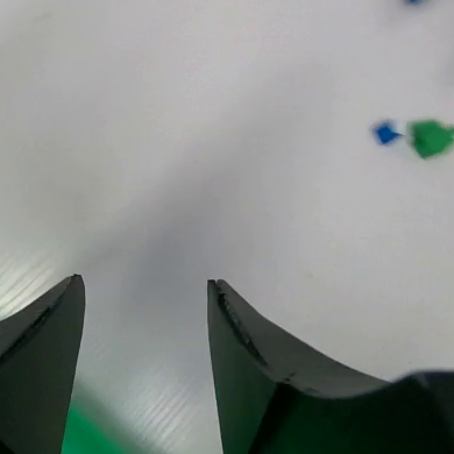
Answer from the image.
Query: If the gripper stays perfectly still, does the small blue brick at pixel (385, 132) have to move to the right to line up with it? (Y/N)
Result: N
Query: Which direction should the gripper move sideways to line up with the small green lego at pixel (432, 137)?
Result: Right
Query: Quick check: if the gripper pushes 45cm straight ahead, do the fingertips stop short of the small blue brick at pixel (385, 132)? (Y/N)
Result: N
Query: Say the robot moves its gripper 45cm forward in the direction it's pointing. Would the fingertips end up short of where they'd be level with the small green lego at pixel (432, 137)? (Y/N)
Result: N
